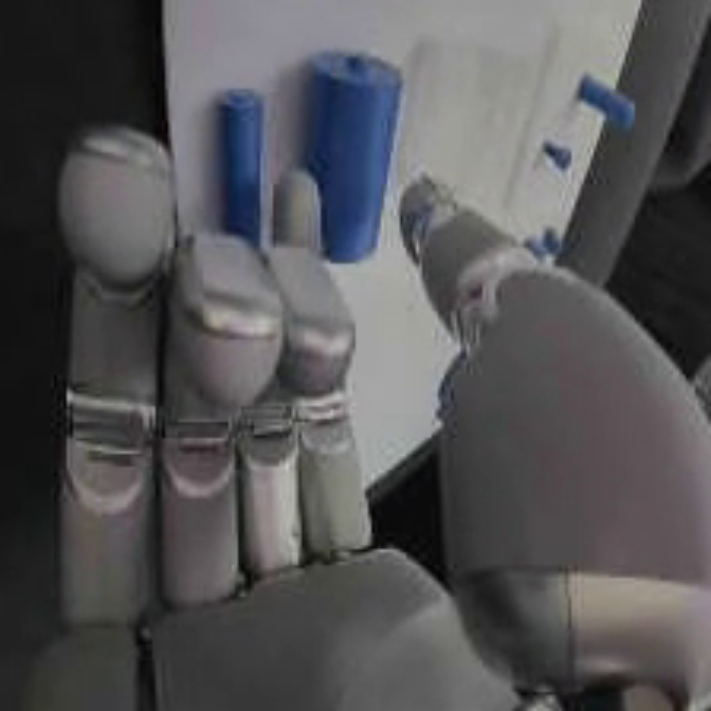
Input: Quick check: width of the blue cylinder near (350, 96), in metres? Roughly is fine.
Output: 0.03
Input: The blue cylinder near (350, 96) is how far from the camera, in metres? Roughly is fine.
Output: 0.13
